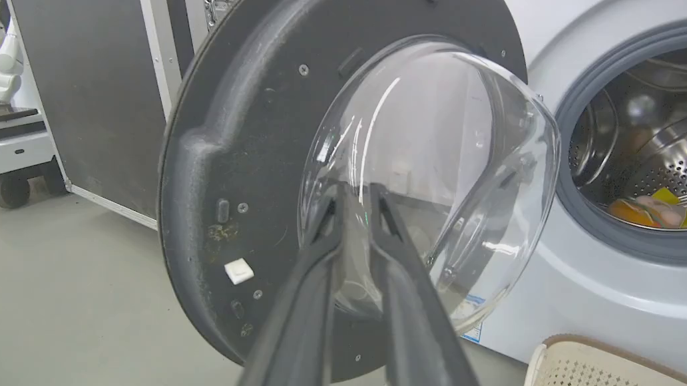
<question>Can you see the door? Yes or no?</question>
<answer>Yes.</answer>
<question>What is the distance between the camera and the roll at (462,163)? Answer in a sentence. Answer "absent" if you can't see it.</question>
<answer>absent</answer>
